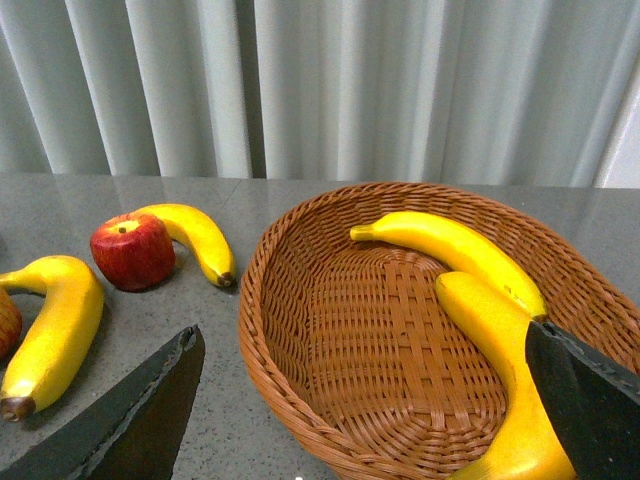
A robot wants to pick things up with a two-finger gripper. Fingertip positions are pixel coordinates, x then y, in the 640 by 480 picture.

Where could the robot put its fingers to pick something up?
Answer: [[82, 266], [183, 243]]

